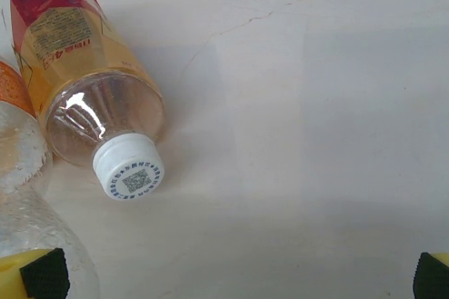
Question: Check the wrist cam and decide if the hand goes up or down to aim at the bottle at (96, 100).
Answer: Up

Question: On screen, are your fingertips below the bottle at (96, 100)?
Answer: Yes

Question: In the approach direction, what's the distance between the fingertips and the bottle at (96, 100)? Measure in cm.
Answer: 9.6 centimetres

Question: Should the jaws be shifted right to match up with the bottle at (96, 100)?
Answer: No

